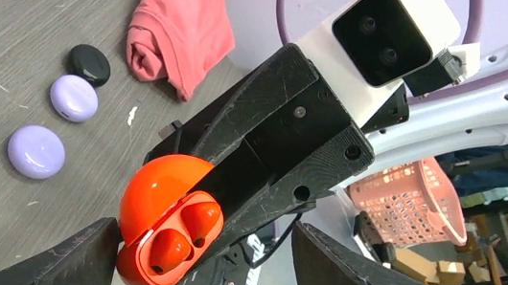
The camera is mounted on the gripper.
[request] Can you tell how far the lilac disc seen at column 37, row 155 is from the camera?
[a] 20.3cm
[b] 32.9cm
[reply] [b]
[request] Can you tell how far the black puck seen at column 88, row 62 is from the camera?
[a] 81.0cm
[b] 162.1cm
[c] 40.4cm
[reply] [c]
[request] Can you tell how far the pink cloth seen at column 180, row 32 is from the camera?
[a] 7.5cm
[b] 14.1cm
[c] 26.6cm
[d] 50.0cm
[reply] [d]
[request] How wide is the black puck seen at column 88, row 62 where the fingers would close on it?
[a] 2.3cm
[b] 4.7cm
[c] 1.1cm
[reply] [b]
